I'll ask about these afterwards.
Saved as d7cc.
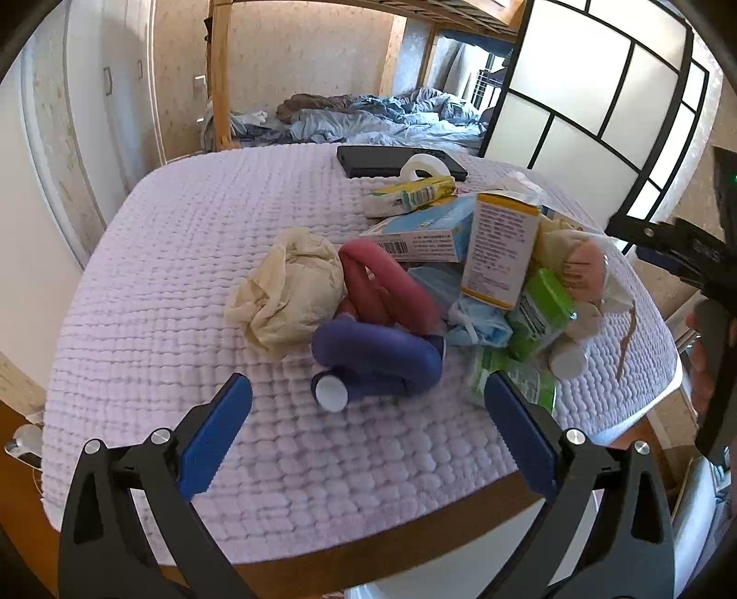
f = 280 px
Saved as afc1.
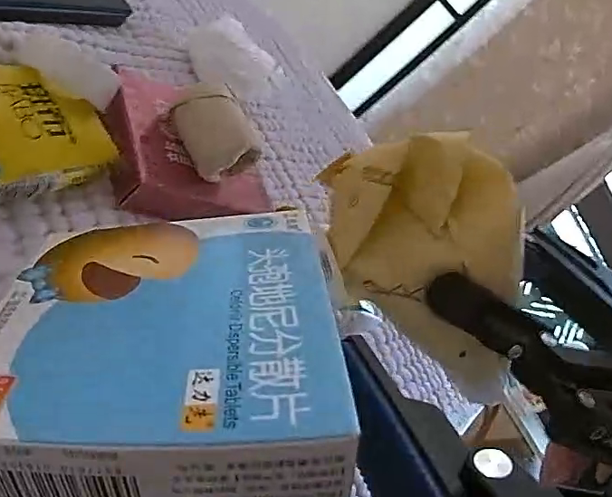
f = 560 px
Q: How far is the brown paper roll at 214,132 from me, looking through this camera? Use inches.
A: Roughly 9 in.
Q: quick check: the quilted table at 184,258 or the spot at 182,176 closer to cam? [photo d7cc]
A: The quilted table at 184,258.
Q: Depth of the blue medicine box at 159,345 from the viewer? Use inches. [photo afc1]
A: Roughly 4 in.
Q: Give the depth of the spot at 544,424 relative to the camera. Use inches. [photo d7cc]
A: Roughly 3 in.
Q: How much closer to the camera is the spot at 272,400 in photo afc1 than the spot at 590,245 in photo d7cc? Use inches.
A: 1 in.
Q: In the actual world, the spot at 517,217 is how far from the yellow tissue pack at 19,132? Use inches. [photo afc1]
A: Roughly 7 in.
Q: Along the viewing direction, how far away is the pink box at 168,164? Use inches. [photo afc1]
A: Roughly 9 in.
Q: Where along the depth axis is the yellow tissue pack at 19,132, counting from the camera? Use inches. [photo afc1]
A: Roughly 7 in.
